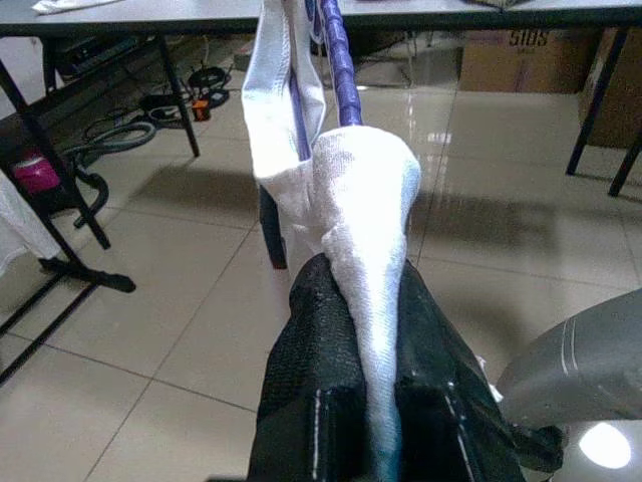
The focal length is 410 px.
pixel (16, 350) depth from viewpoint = 1026 mm.
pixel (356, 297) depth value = 67 mm.
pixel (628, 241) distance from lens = 1157 mm.
